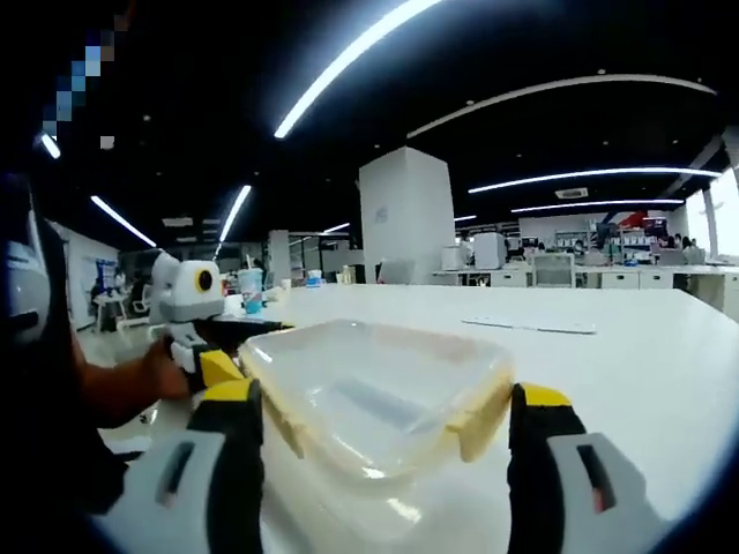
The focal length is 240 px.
From where the picture was taken, the spot at pixel (378, 307) is about 0.81 m away.
Taking depth into account, the spot at pixel (350, 119) and the spot at pixel (537, 367) are 3.34 m apart.
In the real scene, the spot at pixel (234, 433) and the spot at pixel (254, 245) are separated by 7.27 m, point to point.
Of the spot at pixel (254, 245) and the spot at pixel (537, 367), the one farther from the camera is the spot at pixel (254, 245).
The estimated depth of the spot at pixel (234, 433) from the camera is 0.06 m.
The range from the camera to the spot at pixel (350, 119) is 2.66 m.
